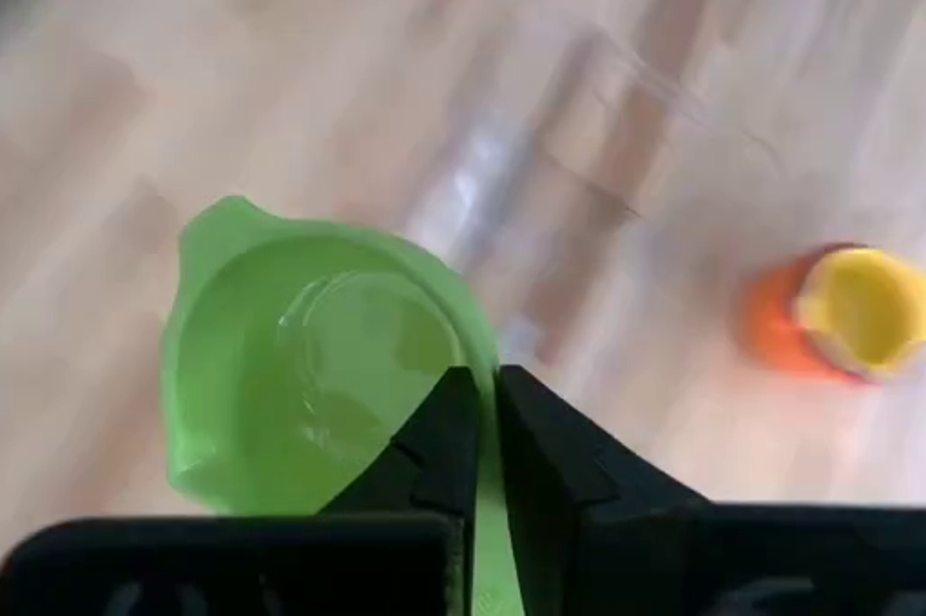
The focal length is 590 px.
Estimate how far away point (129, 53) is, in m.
0.36
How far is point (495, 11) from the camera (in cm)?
40.6
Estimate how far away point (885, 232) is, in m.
0.42
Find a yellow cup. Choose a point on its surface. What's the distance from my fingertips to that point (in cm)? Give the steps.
Where the fingertips would meet: pixel (487, 391), depth: about 10.9 cm
Yellow cup: pixel (876, 307), depth: about 34.1 cm
Ahead = object depth - fingertip depth = 34.1 - 10.9 = 23.2 cm
Right of the fingertips: about 24.9 cm
Down from the fingertips: about -0.9 cm
Distance = sqrt(ahead^2 + right^2 + down^2) = sqrt(23.2^2 + 24.9^2 + (-0.9)^2) = 34.0 cm
